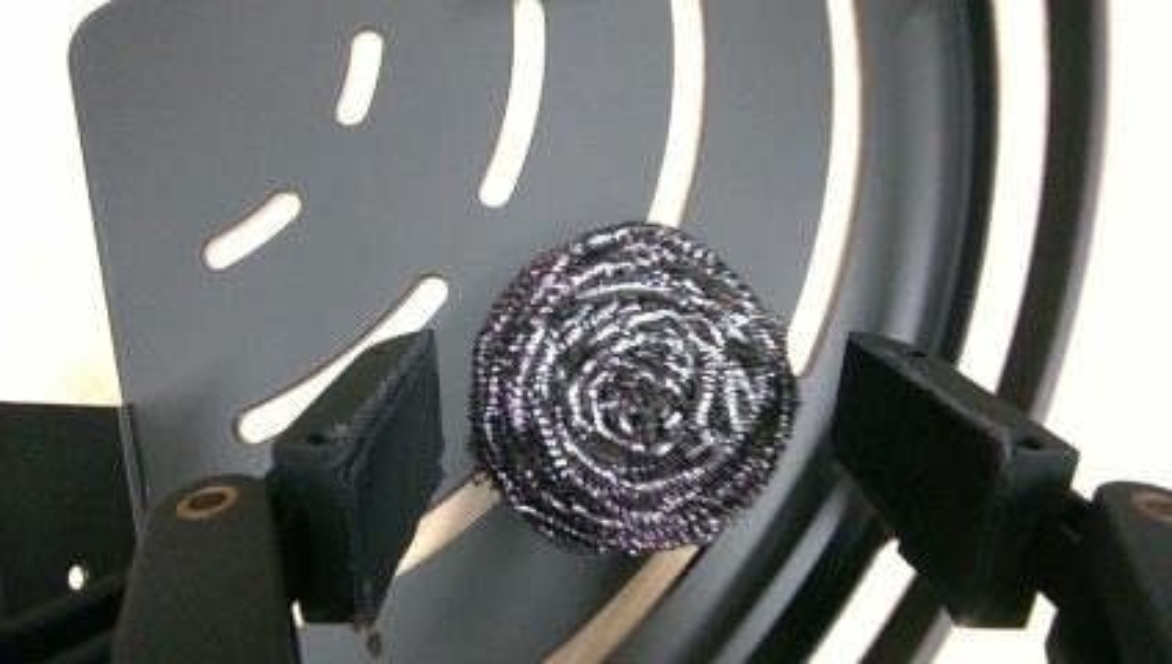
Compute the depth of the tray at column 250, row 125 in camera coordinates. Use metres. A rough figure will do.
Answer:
Depth: 0.15m.
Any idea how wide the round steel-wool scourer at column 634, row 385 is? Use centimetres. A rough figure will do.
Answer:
6cm
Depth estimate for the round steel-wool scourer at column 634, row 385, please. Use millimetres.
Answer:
98mm, roughly.
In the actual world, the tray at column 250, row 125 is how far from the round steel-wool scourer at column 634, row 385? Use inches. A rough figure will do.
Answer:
Straight line: 5in.
